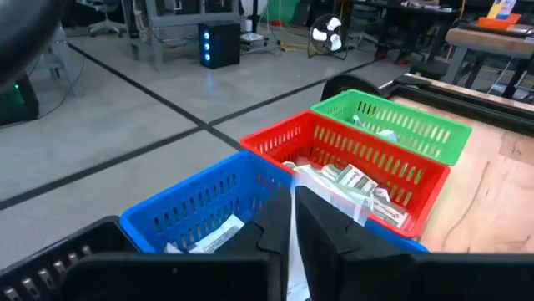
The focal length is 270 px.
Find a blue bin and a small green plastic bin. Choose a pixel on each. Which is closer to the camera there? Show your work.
Blue bin: at (186, 211), depth ≈ 19.7 cm
Small green plastic bin: at (430, 135), depth ≈ 32.6 cm
Depths: 19.7 < 32.6
Closer: blue bin
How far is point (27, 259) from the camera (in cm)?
13.9
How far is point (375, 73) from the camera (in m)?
3.496
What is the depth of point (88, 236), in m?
0.154
